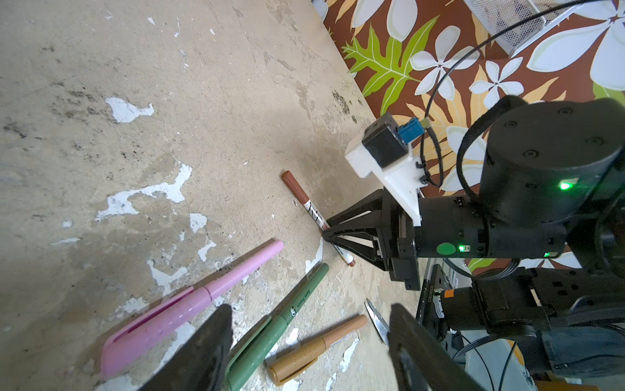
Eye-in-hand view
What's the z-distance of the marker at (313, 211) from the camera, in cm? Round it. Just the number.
27

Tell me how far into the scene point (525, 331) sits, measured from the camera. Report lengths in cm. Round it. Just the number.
29

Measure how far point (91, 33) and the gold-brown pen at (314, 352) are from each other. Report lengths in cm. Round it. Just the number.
31

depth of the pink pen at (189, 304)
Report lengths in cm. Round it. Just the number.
15

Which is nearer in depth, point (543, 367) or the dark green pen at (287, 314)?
dark green pen at (287, 314)

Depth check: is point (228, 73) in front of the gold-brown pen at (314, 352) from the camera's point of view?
no

